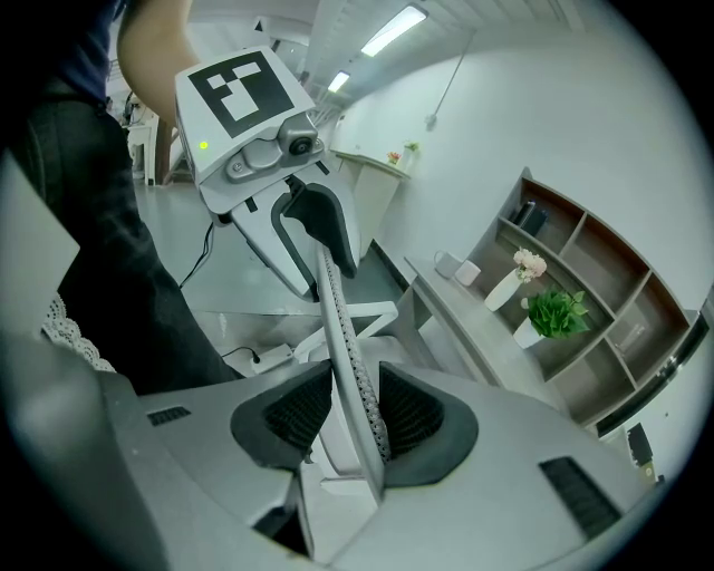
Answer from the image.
1. Is the distance from the camera to the point at (441, 216) smaller than the distance from the camera to the point at (401, 243)?
Yes.
2. The point at (490, 207) — depth?
73.3 cm.
3. ok so the point at (229, 147) and the point at (495, 191), which one is further away from the camera in this shot
The point at (495, 191).
4. How far into the scene is the point at (257, 347), counting from the camera?
82.5 cm.
5. What's the depth of the point at (437, 344) in this frame?
90.7 cm.
6. Please determine how far apart the point at (490, 207) and the point at (441, 216) are.
33.8 cm.
